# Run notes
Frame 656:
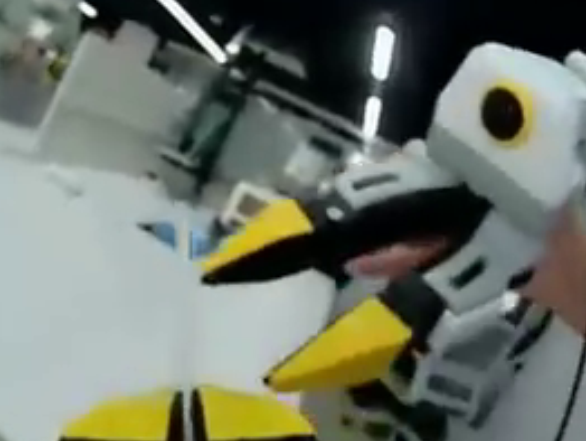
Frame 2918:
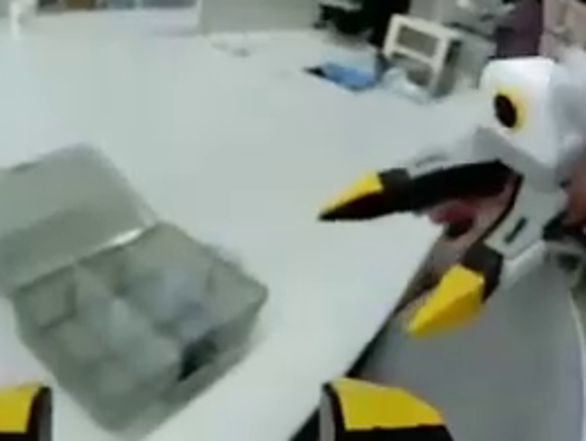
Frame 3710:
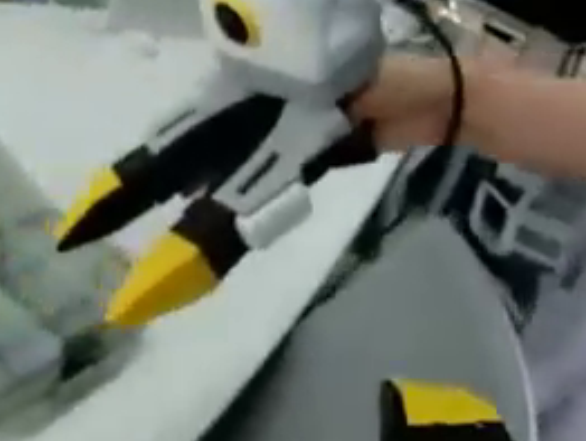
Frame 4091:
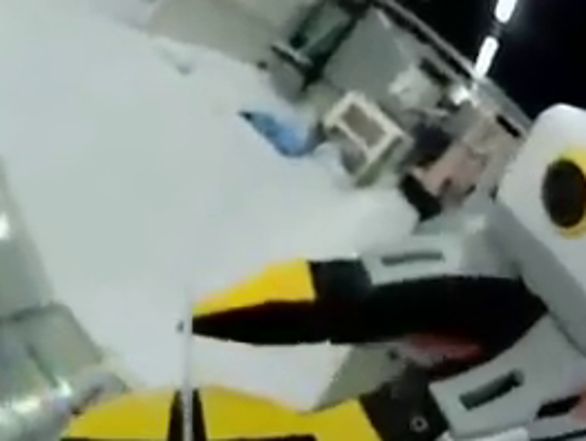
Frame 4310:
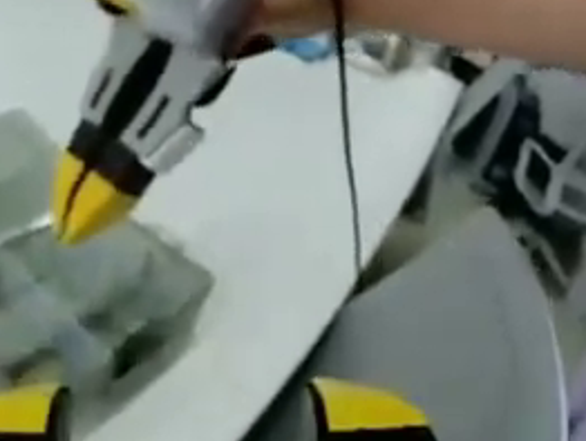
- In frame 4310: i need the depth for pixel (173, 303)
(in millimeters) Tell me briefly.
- Around 304mm.
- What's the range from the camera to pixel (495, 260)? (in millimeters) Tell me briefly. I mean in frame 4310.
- Roughly 323mm from the viewpoint.
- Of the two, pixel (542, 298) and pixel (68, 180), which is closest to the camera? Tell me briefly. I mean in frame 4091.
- Pixel (542, 298), it seems.
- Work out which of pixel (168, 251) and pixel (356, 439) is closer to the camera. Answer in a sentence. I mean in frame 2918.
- That would be pixel (356, 439).
